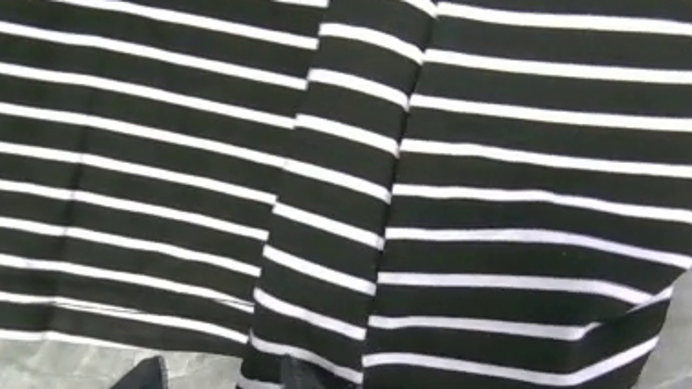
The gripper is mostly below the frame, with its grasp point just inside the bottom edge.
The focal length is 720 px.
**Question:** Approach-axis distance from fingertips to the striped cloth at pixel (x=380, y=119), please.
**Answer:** 57 mm

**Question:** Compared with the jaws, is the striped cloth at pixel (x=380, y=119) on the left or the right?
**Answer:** right

